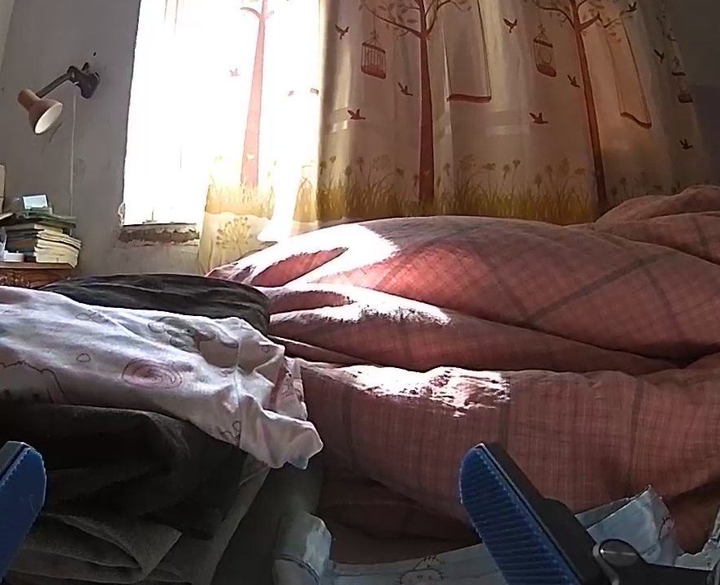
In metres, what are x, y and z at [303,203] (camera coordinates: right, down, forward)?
(-0.140, -0.226, 1.253)

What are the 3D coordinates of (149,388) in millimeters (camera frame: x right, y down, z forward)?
(-99, 47, 221)

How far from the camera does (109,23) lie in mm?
1414

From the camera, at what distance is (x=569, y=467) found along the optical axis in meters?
0.312

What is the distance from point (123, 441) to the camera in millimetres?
187

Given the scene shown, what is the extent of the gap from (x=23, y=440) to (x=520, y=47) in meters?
1.325

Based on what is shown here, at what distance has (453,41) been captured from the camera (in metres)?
1.250

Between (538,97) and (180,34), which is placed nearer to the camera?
(538,97)

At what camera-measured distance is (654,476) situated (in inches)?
12.05

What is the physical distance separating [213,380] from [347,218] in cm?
103.9

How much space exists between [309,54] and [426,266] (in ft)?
3.260

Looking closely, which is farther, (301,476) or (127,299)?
(127,299)

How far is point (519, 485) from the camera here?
0.095 meters

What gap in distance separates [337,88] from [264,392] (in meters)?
1.167

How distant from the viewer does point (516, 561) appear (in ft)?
0.278

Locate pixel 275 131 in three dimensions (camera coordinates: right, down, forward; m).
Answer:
(-0.213, -0.431, 1.270)

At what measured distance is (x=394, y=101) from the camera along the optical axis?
4.290 ft

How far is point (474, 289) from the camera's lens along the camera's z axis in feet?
1.470

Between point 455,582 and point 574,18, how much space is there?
1.487 meters

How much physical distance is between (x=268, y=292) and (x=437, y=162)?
89.5cm

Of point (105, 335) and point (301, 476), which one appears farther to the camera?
point (301, 476)

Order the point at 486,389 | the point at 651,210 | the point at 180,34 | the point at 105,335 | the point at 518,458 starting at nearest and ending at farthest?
the point at 105,335
the point at 518,458
the point at 486,389
the point at 651,210
the point at 180,34

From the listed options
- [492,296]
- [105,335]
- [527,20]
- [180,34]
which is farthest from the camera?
[180,34]
